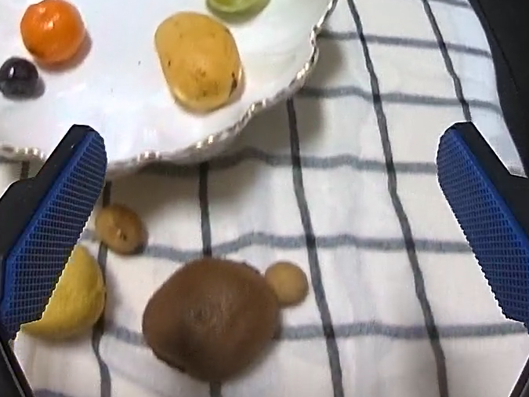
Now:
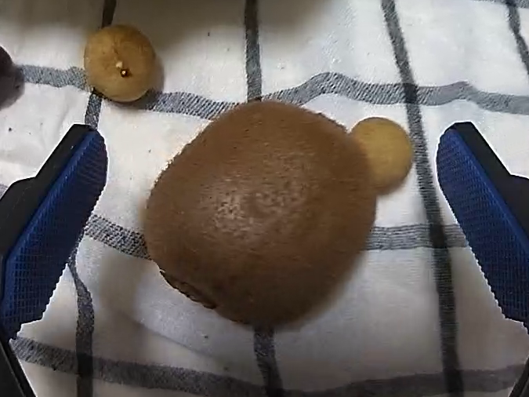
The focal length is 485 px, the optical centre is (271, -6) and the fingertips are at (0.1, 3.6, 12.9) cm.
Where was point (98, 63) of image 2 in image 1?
[105, 231]
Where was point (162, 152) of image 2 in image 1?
[150, 283]
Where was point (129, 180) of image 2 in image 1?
[131, 300]
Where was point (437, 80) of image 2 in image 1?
[329, 232]
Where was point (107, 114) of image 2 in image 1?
[112, 258]
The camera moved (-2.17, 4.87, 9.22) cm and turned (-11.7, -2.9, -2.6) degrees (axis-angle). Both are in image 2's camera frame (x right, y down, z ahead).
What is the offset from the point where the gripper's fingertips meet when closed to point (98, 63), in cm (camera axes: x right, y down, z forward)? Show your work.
In image 1: (105, 231)
Lens distortion: too large to triangulate
Estimated depth: about 15.3 cm
Right of the camera: about -5.8 cm
Down from the camera: about 2.3 cm
From the fingertips = (right, down, depth) - fingertips = (-5.8, 2.3, 15.3) - (0.1, 3.6, 12.9) = (-5.9, -1.3, 2.4) cm
Between the fingers? no
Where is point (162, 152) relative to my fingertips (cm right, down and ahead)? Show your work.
In image 1: (150, 283)
Lens distortion: too large to triangulate
Estimated depth: about 15.6 cm
Right of the camera: about -3.7 cm
Down from the camera: about 5.4 cm
From the fingertips = (right, down, depth) - fingertips = (-3.7, 5.4, 15.6) - (0.1, 3.6, 12.9) = (-3.8, 1.8, 2.7) cm
Between the fingers? no
